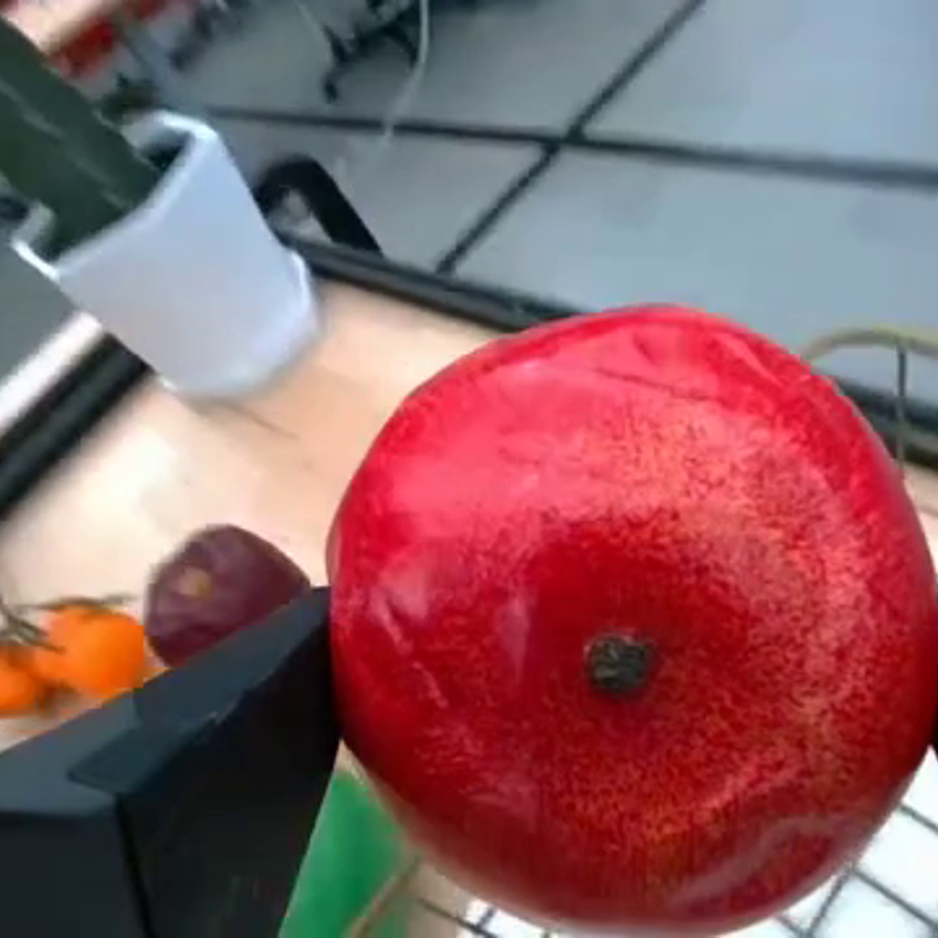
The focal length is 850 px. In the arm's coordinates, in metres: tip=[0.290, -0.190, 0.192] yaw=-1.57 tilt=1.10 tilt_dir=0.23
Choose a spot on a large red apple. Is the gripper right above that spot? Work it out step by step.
Large red apple: at (634, 603)
Where the gripper would land: (623, 617)
Error right in the picture ≈ 0.009 m
Error up in the picture ≈ -0.013 m
Picture right, in the arm's axes = (cos(yaw), sin(yaw)) = (cos(-1.57), sin(-1.57)) = (0.001, -1.000)
Picture up, in the arm's axes = (-sin(yaw), cos(yaw)) = (1.000, 0.001)
Move = error right · picture right + error up · picture up = 0.009 · (0.001, -1.000) + (-0.013) · (1.000, 0.001) = (-0.013, -0.009) m
New position = tip + move = (0.290, -0.190) + (-0.013, -0.009) = (0.277, -0.199) m
Distance to move = √((-0.013)² + (-0.009)²) = 0.016 m
Lined up (within 0.02 m)? 0.016 < 0.02, so yes
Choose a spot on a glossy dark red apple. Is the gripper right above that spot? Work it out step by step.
Glossy dark red apple: at (230, 577)
Where the gripper would land: (623, 617)
Error right in the picture ≈ -0.212 m
Error up in the picture ≈ 0.136 m
Picture right, in the arm's axes = (cos(yaw), sin(yaw)) = (cos(-1.57), sin(-1.57)) = (0.001, -1.000)
Picture up, in the arm's axes = (-sin(yaw), cos(yaw)) = (1.000, 0.001)
Move = error right · picture right + error up · picture up = -0.212 · (0.001, -1.000) + 0.136 · (1.000, 0.001) = (0.136, 0.212) m
New position = tip + move = (0.290, -0.190) + (0.136, 0.212) = (0.426, 0.022) m
Distance to move = √(0.136² + 0.212²) = 0.252 m
Lined up (within 0.02 m)? 0.252 ≥ 0.02, so no
